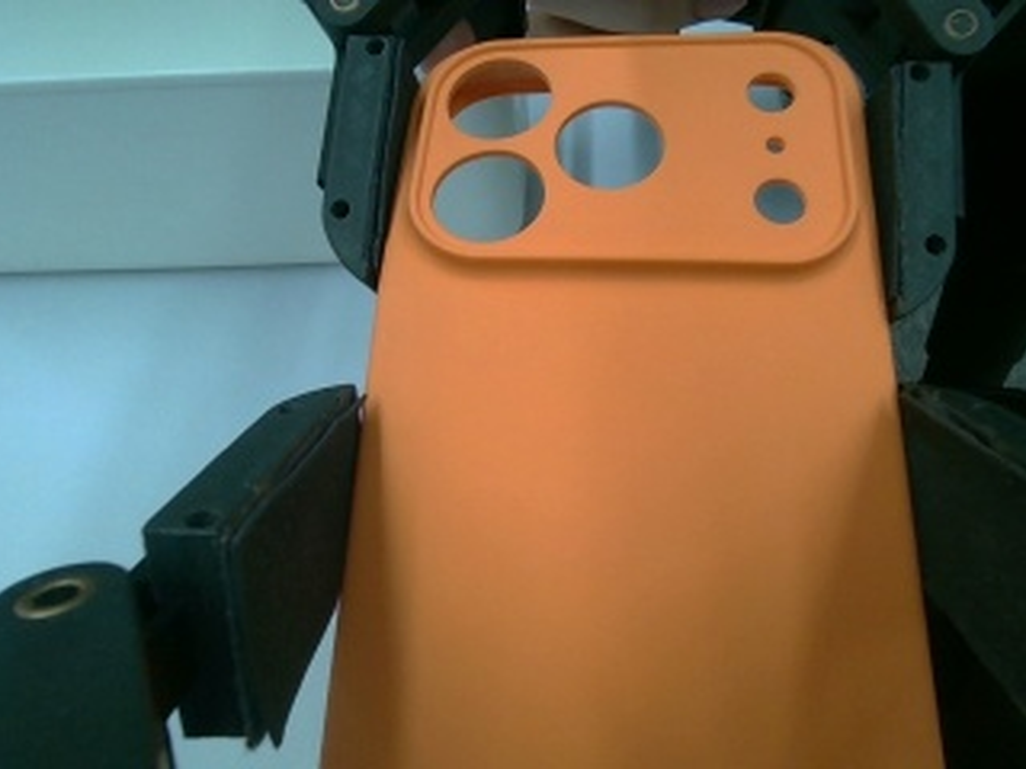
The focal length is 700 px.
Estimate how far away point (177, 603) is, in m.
0.063
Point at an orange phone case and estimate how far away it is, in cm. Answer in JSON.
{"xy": [633, 578], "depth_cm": 8.7}
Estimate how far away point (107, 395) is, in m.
0.264
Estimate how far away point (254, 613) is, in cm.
6.5
